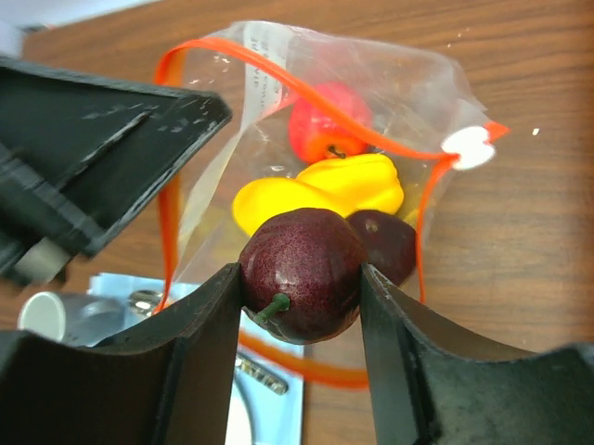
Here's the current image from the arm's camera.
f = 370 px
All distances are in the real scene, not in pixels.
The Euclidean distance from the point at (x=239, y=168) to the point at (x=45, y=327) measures 10.8 in.
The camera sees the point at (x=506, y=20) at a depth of 12.9 in.
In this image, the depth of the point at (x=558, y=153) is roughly 11.9 in.
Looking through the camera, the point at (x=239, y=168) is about 16.3 in away.
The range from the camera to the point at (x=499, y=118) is 12.7 in.
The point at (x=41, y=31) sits 23.1 in from the camera.
